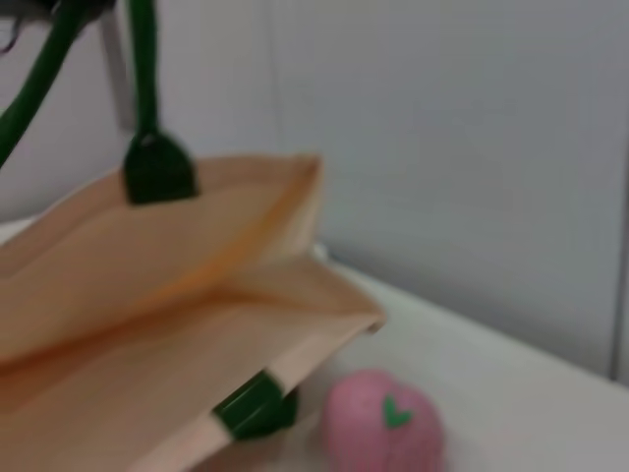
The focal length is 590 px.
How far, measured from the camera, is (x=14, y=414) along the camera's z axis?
1.214 feet

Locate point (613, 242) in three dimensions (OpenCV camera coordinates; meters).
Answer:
(0.201, 0.003, 0.412)

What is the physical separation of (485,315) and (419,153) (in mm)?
152

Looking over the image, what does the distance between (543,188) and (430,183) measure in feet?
0.350

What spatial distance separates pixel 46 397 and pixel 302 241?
19.2 centimetres

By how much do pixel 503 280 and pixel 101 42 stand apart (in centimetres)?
73.5

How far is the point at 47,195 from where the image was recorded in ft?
2.977

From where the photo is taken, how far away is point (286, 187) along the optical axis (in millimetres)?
370

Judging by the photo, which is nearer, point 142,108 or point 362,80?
point 142,108

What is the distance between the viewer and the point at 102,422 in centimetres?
35.6

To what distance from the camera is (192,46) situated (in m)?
0.764

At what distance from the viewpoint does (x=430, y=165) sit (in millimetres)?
516

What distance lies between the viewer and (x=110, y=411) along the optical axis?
362mm

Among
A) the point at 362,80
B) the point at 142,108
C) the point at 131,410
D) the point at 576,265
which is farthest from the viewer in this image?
the point at 362,80

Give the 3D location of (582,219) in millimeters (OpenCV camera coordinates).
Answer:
(185, -12, 424)

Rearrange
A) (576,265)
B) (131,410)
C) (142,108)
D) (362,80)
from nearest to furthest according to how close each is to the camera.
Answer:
(142,108), (131,410), (576,265), (362,80)

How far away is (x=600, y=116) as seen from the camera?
392 millimetres

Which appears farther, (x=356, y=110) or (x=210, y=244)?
(x=356, y=110)

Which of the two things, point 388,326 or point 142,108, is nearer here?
point 142,108

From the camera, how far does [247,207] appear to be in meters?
0.372

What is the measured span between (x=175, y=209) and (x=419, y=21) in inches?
10.29

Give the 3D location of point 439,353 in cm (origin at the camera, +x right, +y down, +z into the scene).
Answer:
(8.9, 8.7, 44.6)

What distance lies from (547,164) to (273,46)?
0.328m
